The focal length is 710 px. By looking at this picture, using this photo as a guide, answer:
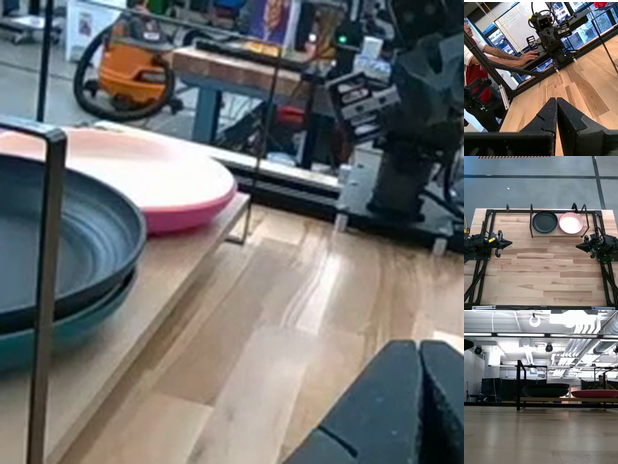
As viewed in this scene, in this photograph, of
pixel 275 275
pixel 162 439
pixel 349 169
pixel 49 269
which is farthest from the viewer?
pixel 349 169

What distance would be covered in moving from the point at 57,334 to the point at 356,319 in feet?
0.942

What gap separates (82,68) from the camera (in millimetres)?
4657

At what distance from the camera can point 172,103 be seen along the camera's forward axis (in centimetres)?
455.4

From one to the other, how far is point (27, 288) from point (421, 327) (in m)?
0.318

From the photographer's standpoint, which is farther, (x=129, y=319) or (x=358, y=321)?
(x=358, y=321)

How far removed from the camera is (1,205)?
0.442m

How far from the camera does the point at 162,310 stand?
432 mm

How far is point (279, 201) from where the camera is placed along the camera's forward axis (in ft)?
2.567

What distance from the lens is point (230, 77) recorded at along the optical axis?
1820 millimetres

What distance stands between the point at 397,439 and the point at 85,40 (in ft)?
16.512

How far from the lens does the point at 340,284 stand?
2.022 feet

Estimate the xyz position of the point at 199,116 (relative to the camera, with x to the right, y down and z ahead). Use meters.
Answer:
(-0.082, -0.319, 2.014)

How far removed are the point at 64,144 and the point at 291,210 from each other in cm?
55.6

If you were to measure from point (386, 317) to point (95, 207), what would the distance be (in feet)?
0.872

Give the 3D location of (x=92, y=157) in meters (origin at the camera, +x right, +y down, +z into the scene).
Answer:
(-0.113, -0.061, 0.621)

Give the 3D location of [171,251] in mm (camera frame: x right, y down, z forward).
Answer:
(-40, 14, 504)

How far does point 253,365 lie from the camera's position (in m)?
0.472

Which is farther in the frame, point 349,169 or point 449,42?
point 349,169

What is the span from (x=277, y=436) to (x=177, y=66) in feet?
5.128

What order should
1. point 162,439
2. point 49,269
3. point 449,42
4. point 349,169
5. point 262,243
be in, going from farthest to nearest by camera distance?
1. point 349,169
2. point 262,243
3. point 449,42
4. point 162,439
5. point 49,269

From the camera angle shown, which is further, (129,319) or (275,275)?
(275,275)

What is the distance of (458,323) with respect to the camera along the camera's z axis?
1.876 ft
